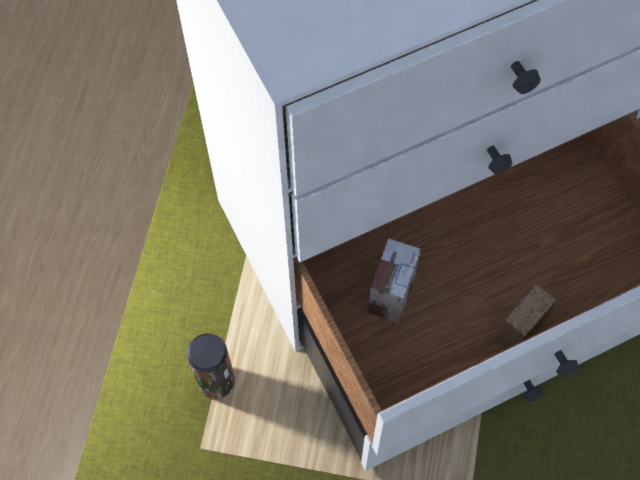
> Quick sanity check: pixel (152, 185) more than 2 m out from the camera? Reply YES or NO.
YES.
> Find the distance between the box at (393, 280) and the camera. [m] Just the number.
1.25
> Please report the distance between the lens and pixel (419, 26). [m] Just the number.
0.92
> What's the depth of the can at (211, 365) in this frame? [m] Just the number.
1.34
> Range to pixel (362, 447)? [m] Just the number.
1.35
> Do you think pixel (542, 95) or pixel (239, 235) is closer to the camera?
pixel (542, 95)
